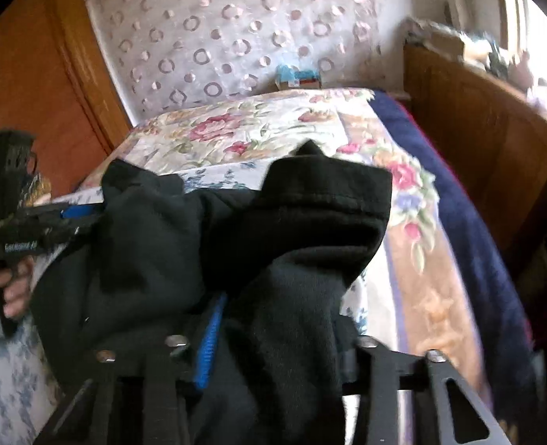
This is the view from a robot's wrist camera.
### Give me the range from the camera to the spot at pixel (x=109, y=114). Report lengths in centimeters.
The depth is 105.1 centimeters.

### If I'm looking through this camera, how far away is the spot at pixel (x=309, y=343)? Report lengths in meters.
I'd estimate 0.077 meters.

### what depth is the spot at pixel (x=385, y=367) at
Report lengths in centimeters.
About 6.0 centimeters.

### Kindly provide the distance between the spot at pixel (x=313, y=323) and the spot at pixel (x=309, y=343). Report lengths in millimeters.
About 8 millimeters.

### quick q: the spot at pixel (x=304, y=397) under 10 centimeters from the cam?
yes

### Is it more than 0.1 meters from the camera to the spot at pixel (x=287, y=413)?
no

